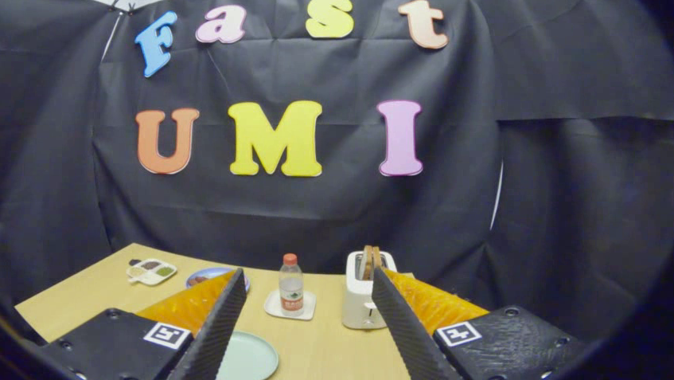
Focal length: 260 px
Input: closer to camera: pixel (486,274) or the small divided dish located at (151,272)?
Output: the small divided dish located at (151,272)
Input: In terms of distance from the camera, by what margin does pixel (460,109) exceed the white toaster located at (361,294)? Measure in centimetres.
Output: 33.7 centimeters
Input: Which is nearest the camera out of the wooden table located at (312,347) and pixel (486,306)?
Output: the wooden table located at (312,347)
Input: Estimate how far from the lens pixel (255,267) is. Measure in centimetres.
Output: 97.4 centimeters
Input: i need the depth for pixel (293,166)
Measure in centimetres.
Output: 92.8 centimeters
